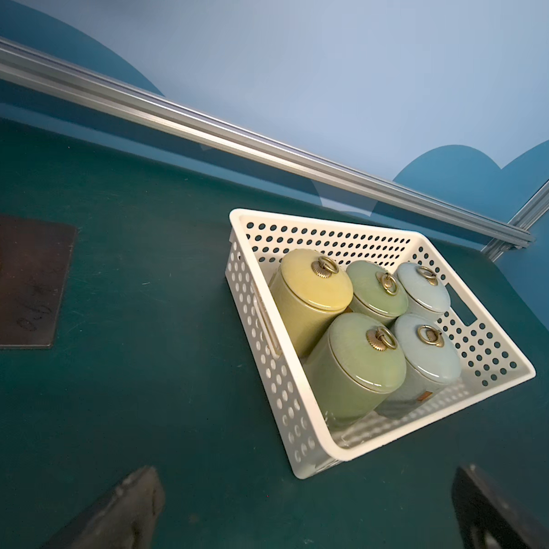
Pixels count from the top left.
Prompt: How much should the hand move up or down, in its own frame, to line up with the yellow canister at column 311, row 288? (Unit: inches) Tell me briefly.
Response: Move 1.3 inches down.

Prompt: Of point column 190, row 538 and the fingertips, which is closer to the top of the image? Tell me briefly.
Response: The fingertips are closer to the top edge than point column 190, row 538.

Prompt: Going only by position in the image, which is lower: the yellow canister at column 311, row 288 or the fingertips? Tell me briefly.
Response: The fingertips are lower in the image.

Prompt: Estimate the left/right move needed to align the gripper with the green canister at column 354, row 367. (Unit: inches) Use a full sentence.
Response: The lateral offset of the green canister at column 354, row 367 from the gripper fingertips is 1.5 inches to the right.

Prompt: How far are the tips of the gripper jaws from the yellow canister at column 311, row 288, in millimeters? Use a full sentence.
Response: Right now, the yellow canister at column 311, row 288 is 193 millimeters from the gripper tips.

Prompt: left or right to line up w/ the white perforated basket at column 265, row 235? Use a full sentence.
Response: To reach the white perforated basket at column 265, row 235, the hand has to go left.

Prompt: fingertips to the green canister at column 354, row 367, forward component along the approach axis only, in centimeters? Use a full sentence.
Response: Looking down the gripper's axis, the fingertips are behind the green canister at column 354, row 367 by 13.3 centimeters.

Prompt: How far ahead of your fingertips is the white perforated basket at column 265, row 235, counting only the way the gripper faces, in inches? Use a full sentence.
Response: The fingertips would draw level with the white perforated basket at column 265, row 235 after a forward move of 11.3 inches.

